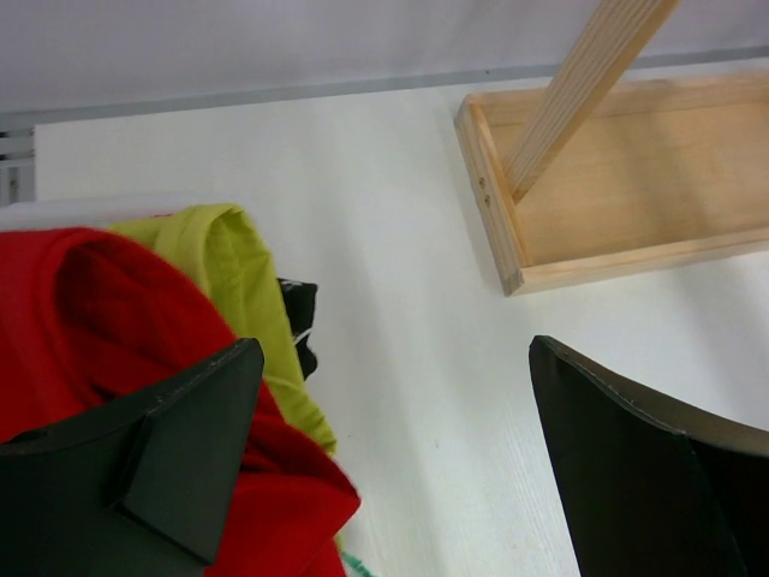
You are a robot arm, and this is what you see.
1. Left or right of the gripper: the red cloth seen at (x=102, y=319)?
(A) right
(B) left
B
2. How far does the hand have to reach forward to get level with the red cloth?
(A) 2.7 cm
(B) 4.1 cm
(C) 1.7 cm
B
